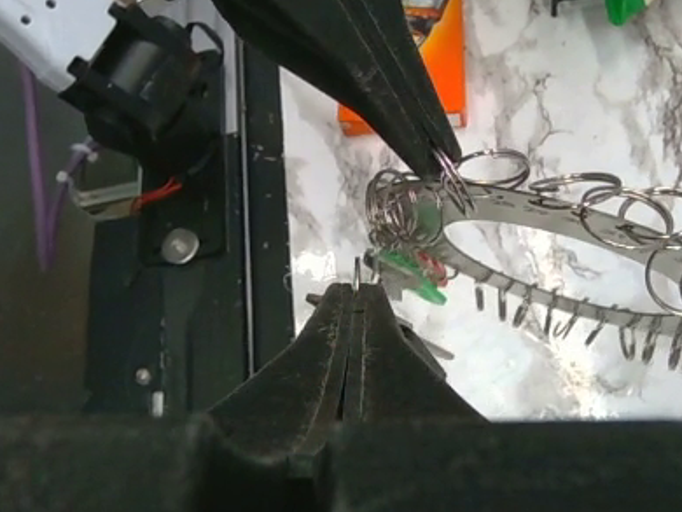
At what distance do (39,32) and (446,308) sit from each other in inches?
12.60

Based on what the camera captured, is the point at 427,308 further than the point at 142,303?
No

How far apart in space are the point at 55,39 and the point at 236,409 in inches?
16.44

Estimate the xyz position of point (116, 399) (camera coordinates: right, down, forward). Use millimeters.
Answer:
(-162, 103, 517)

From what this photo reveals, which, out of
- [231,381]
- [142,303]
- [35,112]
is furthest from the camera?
[35,112]

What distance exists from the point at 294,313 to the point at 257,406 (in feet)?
1.40

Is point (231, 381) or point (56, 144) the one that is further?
point (56, 144)

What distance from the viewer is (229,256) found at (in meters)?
0.54

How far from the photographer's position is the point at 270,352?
50.6 centimetres

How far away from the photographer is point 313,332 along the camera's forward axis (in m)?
0.11

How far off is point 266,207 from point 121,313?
0.451 ft

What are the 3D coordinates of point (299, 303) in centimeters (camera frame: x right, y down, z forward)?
(-3.0, 3.4, 51.2)

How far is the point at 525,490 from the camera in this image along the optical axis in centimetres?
3.2

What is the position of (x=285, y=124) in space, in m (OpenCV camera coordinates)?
(-0.046, -0.110, 0.574)

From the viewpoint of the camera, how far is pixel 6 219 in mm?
606

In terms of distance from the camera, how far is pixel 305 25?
0.499 feet

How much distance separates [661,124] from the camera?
1.614 ft

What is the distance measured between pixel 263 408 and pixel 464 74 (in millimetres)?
484

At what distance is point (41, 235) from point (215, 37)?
0.750ft

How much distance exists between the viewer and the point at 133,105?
0.46m

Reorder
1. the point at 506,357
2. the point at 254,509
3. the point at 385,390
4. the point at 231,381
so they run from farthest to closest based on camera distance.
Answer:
the point at 231,381 > the point at 506,357 > the point at 385,390 > the point at 254,509

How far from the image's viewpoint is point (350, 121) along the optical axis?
1.754ft

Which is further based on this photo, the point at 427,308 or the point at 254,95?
the point at 254,95
